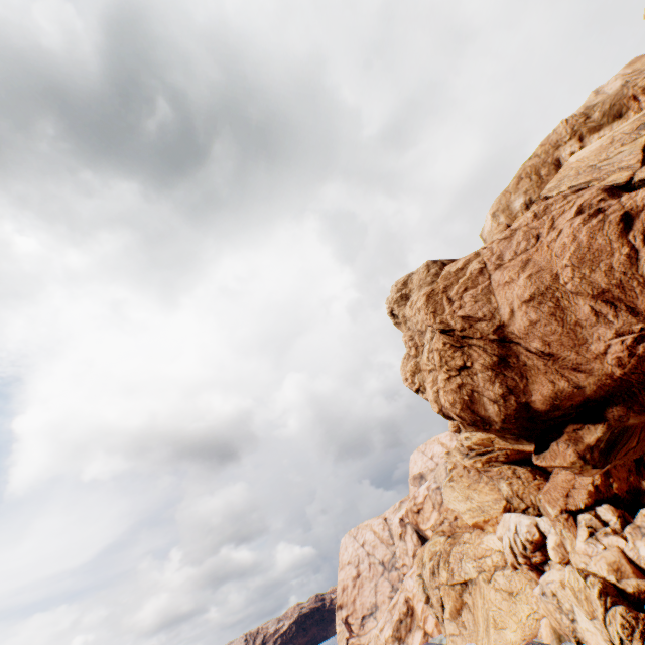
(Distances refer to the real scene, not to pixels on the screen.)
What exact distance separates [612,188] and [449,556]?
247ft

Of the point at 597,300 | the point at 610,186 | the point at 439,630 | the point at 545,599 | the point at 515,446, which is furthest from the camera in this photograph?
the point at 439,630

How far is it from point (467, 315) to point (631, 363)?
8.34m

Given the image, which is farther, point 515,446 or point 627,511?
point 515,446

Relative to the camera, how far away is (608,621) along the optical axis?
3300 cm

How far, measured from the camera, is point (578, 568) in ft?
121

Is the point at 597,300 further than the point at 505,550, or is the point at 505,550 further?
the point at 505,550

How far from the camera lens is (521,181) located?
98.4ft

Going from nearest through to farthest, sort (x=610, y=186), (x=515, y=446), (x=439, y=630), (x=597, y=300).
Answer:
(x=597, y=300) < (x=610, y=186) < (x=515, y=446) < (x=439, y=630)

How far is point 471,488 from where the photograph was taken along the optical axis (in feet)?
222

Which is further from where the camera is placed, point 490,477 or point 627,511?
point 490,477

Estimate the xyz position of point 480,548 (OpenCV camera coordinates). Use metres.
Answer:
(31.22, 44.79, 63.84)

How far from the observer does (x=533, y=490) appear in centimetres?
5581

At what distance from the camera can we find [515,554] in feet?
175

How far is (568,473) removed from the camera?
159 feet

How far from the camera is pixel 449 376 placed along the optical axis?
23.3 metres

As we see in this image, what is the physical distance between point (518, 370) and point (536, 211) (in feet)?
33.0

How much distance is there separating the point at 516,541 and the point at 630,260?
5770cm

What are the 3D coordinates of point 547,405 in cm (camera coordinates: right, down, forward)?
(1329, 491, 1903)

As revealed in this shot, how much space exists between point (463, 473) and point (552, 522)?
74.3 feet

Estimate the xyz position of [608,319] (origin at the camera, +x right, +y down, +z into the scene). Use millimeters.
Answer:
(14244, -126, 16078)

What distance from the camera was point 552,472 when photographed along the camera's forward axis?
174 ft

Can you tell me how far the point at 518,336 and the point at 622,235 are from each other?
695 centimetres
